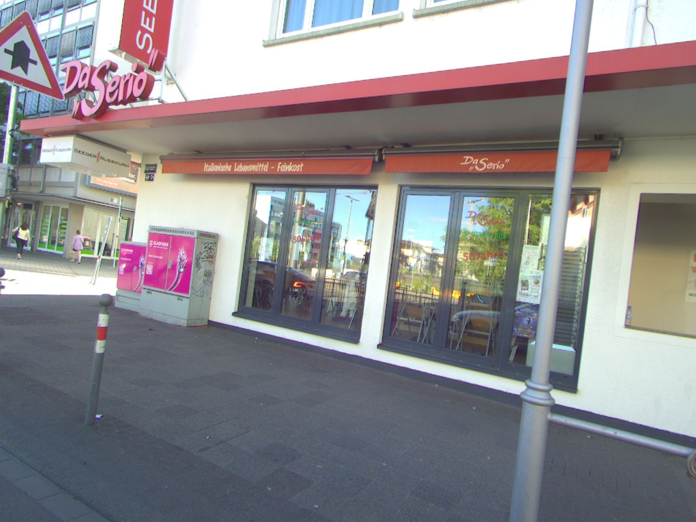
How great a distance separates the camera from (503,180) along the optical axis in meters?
5.69

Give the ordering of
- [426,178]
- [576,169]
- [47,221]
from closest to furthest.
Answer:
[576,169] → [426,178] → [47,221]

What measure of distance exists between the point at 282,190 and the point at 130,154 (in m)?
4.45

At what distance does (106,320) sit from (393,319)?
514cm

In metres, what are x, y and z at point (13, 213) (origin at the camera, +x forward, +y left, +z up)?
(28.61, 21.77, 2.96)

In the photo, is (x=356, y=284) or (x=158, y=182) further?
(x=158, y=182)

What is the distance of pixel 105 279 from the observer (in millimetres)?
17453

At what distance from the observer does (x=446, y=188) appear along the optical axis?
20.0 ft

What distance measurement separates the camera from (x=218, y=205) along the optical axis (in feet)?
27.6

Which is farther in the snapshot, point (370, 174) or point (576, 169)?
point (370, 174)

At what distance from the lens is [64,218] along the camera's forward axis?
91.3 feet

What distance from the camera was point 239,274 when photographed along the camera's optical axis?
7987 millimetres

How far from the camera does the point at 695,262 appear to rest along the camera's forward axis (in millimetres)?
6158

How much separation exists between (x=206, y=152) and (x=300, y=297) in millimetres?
4598

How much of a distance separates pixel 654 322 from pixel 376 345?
4.18 meters

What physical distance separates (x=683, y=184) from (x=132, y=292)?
9.38 m

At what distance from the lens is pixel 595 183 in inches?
202

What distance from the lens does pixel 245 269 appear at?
7.97 m

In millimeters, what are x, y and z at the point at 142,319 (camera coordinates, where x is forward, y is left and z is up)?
(8175, 3870, -1077)

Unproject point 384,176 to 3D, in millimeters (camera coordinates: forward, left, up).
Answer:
(6570, -562, 1237)

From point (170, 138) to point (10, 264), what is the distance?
14335 millimetres

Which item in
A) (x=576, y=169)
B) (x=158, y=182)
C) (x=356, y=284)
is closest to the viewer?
(x=576, y=169)

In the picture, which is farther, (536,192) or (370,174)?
(370,174)
